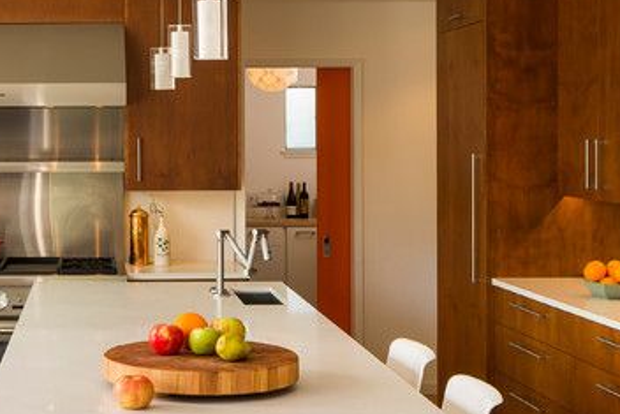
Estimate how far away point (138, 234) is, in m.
7.812
